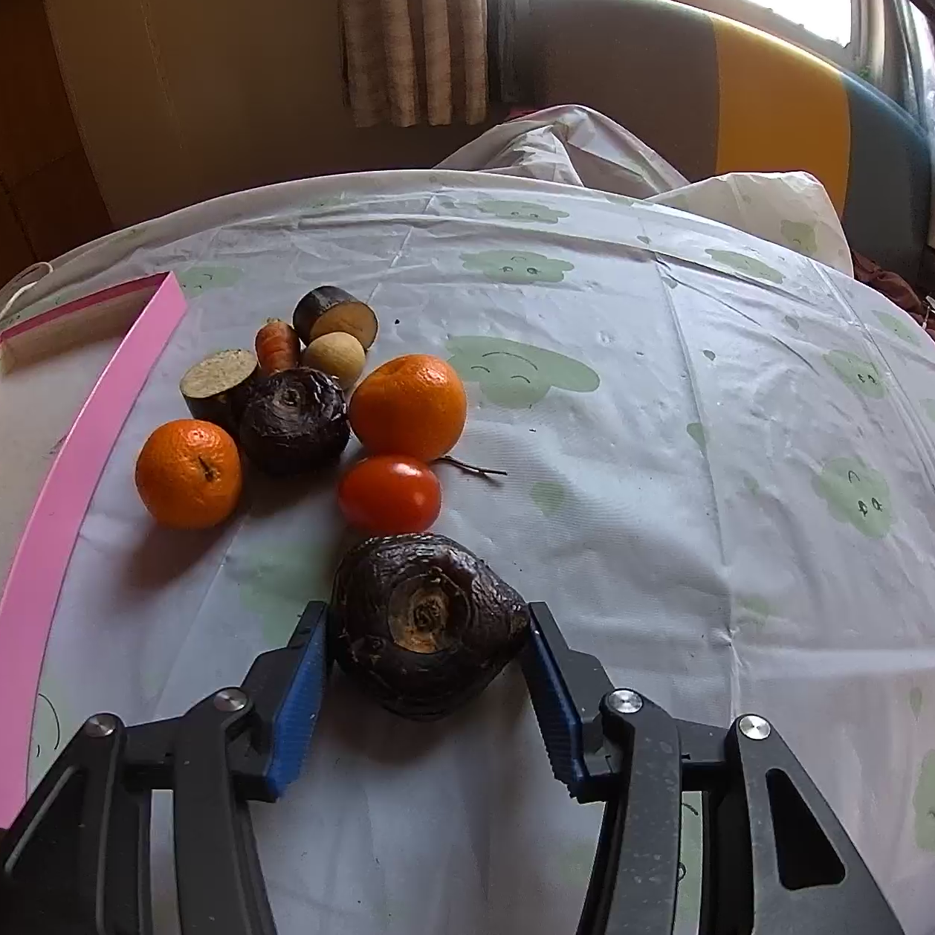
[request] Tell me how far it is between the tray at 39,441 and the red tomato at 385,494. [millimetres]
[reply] 216 millimetres
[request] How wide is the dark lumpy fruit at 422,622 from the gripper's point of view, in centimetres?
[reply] 4.8 centimetres
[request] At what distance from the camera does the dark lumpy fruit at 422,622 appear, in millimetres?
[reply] 106 millimetres
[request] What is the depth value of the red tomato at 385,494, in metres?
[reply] 0.131 metres
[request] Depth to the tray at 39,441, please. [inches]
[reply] 7.4 inches
